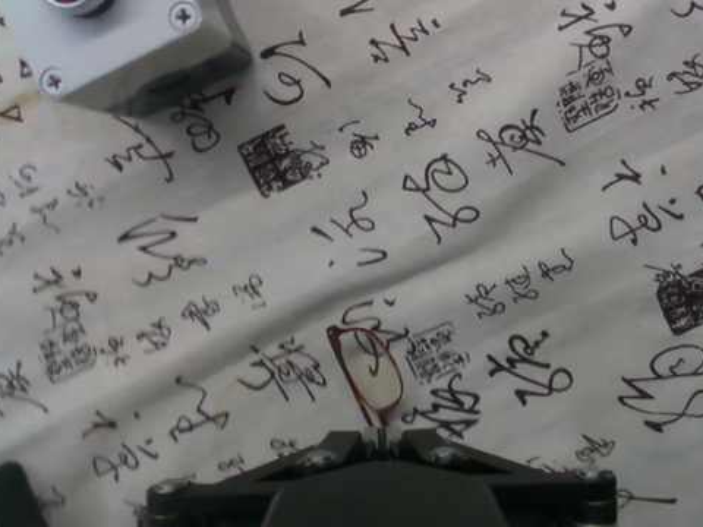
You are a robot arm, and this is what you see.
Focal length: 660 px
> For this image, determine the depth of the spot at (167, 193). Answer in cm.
around 36.0 cm
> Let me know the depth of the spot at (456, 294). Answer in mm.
around 351 mm
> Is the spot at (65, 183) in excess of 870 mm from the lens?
no
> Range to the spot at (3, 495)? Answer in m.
around 0.367 m
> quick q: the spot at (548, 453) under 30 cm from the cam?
no
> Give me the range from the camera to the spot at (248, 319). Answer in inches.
around 14.3 in
